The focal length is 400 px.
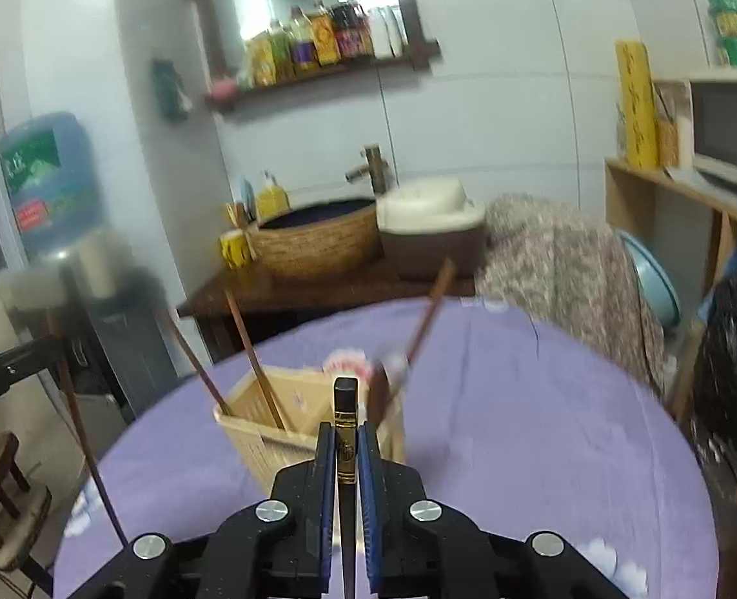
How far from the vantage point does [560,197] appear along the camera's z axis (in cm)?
114.6

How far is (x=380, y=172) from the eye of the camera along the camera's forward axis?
1149 mm

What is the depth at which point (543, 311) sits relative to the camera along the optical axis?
30.40 inches

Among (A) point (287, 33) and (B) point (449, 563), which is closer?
(B) point (449, 563)

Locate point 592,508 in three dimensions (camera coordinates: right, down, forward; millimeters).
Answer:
(220, 193, 297)

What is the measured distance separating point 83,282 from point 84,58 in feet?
2.244

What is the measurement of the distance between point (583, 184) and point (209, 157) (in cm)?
123.0

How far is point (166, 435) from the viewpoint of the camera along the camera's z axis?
1.649 feet

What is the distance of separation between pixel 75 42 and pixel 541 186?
1.519m

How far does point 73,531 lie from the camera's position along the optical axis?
336 millimetres

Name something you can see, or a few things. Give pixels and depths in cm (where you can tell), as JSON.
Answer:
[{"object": "black chopstick", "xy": [346, 498]}, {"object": "cream utensil basket", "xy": [274, 434], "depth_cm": 26.6}]

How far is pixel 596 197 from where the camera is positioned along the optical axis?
43.98 inches

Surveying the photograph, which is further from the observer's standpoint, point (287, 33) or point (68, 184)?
point (287, 33)

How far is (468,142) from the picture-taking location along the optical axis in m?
1.137

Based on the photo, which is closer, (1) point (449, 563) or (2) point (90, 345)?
(1) point (449, 563)

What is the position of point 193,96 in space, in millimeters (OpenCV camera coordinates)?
(-566, -691, 1110)

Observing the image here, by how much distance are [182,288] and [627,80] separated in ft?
4.556

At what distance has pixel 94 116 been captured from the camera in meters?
0.861
